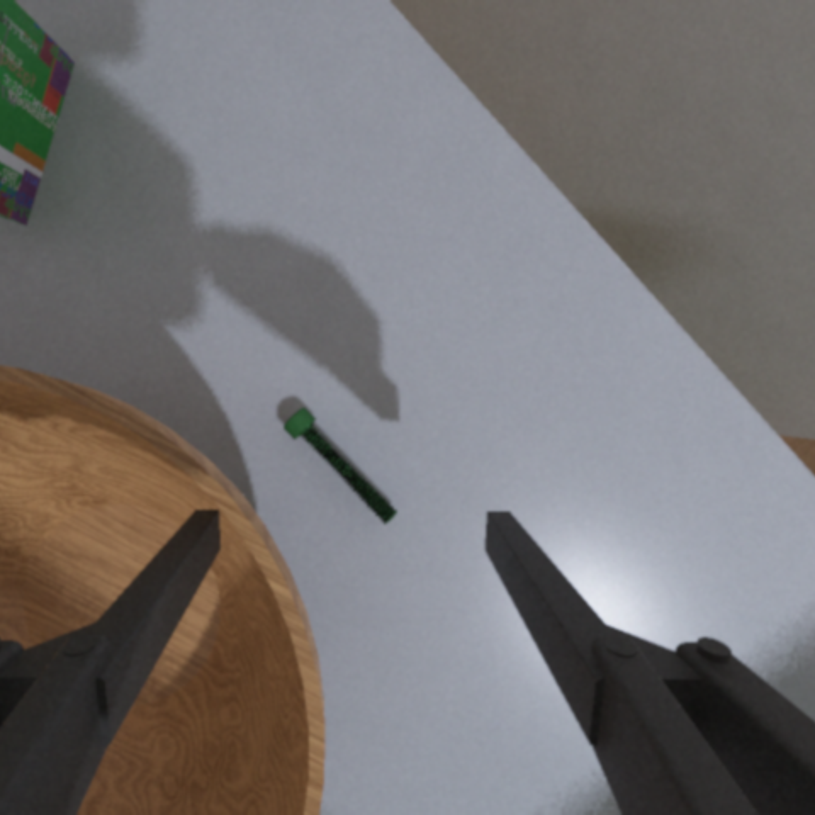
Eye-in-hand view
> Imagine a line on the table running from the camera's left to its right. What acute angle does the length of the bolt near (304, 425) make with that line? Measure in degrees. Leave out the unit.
46
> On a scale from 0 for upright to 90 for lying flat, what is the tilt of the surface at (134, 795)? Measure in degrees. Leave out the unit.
42
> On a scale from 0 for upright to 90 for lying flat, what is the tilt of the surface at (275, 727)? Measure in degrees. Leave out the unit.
34
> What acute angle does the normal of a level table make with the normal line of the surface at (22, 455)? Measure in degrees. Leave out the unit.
51
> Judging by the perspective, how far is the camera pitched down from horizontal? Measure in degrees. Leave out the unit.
88
